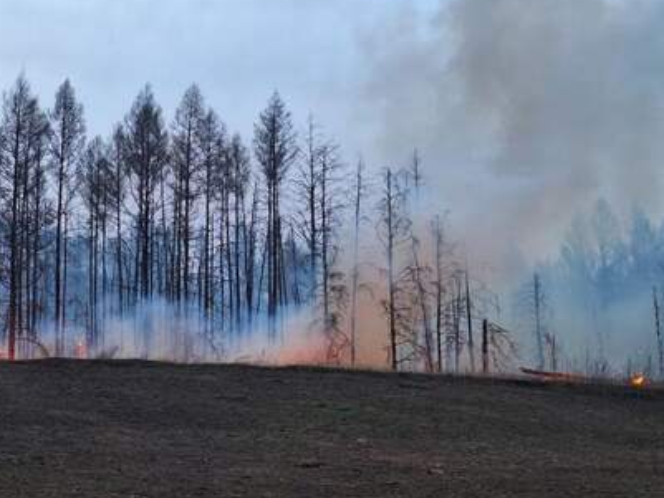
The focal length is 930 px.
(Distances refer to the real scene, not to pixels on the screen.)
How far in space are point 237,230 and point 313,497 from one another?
127 feet

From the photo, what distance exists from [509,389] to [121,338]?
21903 mm

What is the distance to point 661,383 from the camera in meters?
35.6

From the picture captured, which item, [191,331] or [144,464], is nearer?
[144,464]

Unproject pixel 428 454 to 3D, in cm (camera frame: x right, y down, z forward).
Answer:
(178, 383, 1746)

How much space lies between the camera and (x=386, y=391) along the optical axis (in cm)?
2472

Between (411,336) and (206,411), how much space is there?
30088mm

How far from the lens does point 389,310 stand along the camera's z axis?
44.0 meters

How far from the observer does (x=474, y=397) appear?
24857 mm

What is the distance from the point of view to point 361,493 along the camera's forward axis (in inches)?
536

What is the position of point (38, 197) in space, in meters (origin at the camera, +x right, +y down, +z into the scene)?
(-14.12, -2.47, 43.84)

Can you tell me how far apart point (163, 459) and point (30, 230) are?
2911 centimetres

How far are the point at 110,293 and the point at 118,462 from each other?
136 feet

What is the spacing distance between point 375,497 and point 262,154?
116ft

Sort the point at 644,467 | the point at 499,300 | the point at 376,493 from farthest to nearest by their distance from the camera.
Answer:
the point at 499,300
the point at 644,467
the point at 376,493

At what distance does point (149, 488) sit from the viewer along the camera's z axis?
13136mm

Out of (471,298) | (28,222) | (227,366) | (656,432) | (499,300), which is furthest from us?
(499,300)

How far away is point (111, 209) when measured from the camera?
154ft

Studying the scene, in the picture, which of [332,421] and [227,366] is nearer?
[332,421]

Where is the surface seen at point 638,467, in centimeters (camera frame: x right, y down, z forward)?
(559, 401, 1744)

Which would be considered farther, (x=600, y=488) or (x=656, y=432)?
(x=656, y=432)

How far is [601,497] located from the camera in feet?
46.9

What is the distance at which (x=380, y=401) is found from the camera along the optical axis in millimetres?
23084
